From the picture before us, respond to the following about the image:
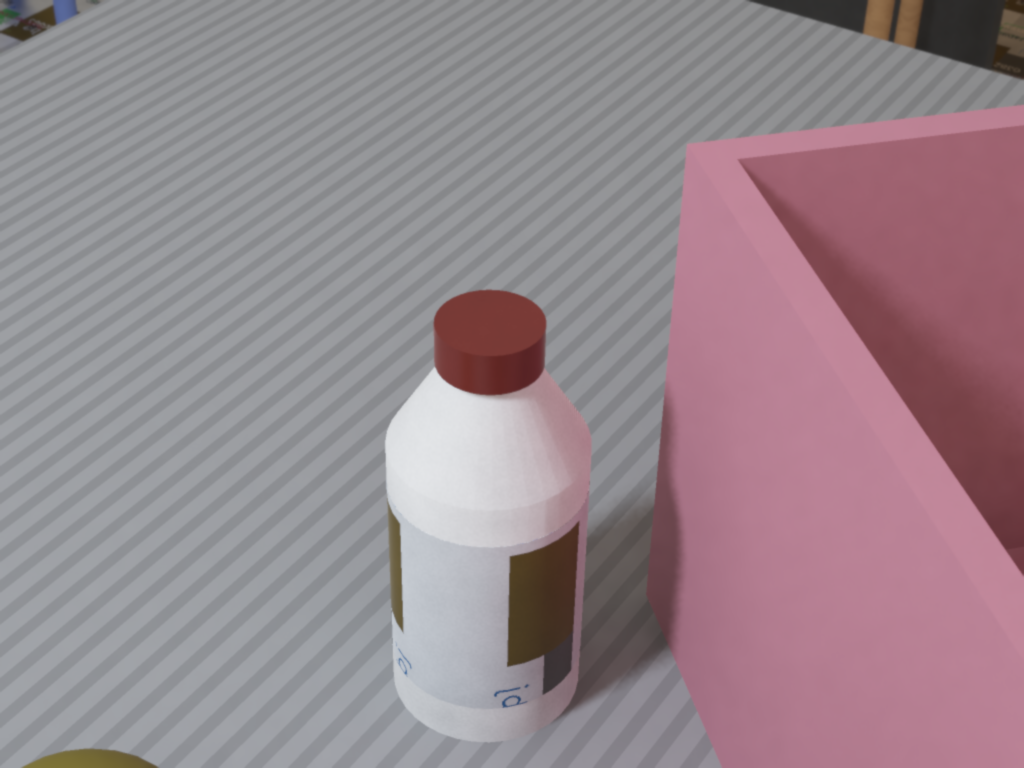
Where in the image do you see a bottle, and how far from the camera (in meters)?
[487, 527], 0.466 meters

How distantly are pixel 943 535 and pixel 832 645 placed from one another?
0.07 m

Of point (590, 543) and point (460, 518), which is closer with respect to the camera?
point (460, 518)

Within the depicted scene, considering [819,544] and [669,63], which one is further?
[669,63]

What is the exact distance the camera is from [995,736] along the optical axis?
0.33 m

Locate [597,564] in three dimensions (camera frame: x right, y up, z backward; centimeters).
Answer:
(2.9, -6.1, -58.1)

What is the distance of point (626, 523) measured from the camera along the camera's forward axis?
1.958 feet

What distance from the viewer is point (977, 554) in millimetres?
341

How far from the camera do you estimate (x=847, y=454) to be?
387mm

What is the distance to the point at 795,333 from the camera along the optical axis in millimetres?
407

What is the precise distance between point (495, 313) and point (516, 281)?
250mm

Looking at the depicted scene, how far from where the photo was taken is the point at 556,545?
47.9 centimetres

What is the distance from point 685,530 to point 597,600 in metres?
0.06

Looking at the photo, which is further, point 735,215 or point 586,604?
point 586,604

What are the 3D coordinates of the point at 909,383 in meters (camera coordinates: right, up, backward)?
(0.121, 0.000, -0.526)

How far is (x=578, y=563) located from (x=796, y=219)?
0.378 feet

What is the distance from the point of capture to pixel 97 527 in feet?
1.94

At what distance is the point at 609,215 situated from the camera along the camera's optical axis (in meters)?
0.75
